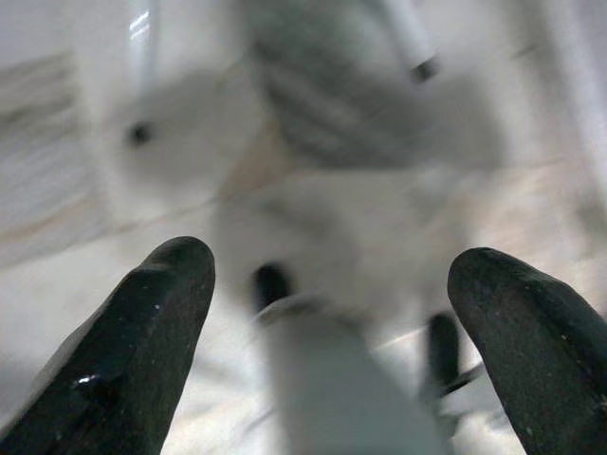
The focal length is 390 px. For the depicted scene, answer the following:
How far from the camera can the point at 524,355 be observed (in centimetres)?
7.1

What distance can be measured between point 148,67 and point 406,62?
461mm

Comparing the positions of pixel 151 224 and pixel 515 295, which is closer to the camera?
pixel 515 295

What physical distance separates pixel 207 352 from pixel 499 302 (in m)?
0.586

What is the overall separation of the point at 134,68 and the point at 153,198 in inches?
8.46

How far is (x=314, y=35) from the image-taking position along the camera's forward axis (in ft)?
2.412

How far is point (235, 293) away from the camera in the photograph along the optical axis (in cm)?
62.1

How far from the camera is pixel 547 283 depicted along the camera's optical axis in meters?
0.074

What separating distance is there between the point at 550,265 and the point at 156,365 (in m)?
0.739

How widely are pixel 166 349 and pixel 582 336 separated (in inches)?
2.73

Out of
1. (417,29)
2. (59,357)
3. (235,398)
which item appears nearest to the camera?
(59,357)

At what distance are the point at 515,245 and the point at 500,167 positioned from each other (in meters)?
0.153

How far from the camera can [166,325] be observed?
6.8 centimetres

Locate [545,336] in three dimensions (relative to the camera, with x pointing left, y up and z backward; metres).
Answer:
(-0.040, -0.019, -0.066)

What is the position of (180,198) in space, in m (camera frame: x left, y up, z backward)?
(0.208, 0.046, -0.630)

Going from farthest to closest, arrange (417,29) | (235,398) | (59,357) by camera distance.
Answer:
(417,29)
(235,398)
(59,357)

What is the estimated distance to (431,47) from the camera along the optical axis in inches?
29.17

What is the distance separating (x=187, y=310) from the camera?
0.080 metres

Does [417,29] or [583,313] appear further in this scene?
[417,29]

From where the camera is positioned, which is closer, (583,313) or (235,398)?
(583,313)

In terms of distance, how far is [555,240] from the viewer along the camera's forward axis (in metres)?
0.667

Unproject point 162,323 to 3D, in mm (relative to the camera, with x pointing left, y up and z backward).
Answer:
(25, -17, -66)

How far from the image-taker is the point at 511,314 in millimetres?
76
